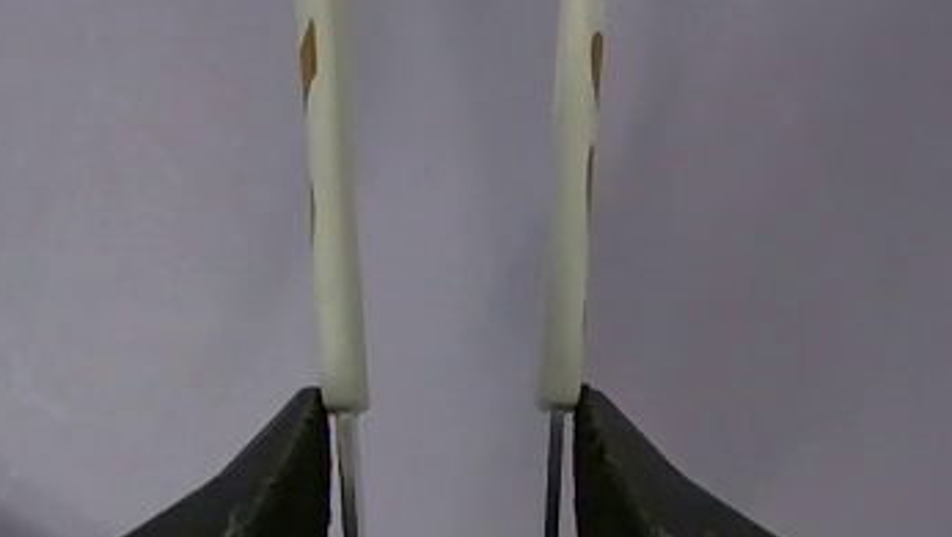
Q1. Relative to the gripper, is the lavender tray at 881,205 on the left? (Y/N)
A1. N.

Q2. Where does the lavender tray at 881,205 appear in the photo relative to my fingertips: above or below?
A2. Above.

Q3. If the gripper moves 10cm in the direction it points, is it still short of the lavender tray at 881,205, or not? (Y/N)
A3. N.

